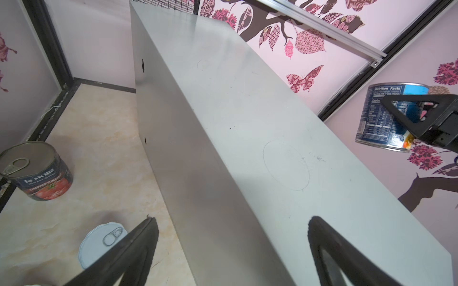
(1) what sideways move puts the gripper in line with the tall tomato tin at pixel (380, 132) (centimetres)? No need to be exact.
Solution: 29 cm to the right
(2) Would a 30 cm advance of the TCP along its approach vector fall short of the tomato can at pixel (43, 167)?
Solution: no
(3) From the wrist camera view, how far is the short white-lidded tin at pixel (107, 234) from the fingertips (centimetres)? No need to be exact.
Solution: 34 cm
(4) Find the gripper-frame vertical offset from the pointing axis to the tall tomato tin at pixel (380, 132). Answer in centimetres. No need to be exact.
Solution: 4 cm down
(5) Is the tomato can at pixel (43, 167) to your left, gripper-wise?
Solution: yes
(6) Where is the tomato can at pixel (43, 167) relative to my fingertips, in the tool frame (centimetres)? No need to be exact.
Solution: 35 cm to the left, then 9 cm down, then 18 cm forward
